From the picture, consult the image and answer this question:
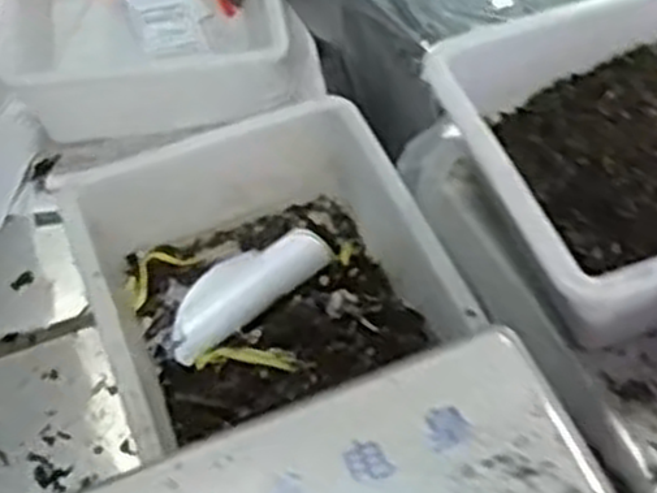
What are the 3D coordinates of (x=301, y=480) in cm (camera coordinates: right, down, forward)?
(-1.4, 12.6, 57.0)

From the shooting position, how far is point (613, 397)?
714mm

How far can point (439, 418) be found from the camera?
58.9 cm

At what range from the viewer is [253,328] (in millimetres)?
918

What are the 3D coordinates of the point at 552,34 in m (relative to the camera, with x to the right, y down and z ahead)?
(0.185, -0.176, 0.844)

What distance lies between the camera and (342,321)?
0.910 metres

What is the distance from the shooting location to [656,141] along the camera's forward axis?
73.0 cm

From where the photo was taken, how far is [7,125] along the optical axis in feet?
3.651

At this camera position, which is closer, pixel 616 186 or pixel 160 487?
pixel 160 487

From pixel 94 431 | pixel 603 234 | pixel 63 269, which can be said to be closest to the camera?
pixel 603 234

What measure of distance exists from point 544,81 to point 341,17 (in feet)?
1.003

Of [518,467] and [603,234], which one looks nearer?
[518,467]

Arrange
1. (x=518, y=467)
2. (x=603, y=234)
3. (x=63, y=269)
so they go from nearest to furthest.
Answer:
(x=518, y=467)
(x=603, y=234)
(x=63, y=269)

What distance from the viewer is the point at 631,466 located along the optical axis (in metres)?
0.678

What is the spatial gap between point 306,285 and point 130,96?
308 millimetres

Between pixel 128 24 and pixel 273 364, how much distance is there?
51.4cm

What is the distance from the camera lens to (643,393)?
71.0cm

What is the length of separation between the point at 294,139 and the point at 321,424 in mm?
461

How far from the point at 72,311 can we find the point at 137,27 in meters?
0.379

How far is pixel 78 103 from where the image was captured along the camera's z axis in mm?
1108

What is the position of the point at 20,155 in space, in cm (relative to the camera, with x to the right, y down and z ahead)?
(-31.3, -9.4, 109.9)

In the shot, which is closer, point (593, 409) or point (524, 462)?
point (524, 462)

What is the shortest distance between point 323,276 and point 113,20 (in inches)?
18.16
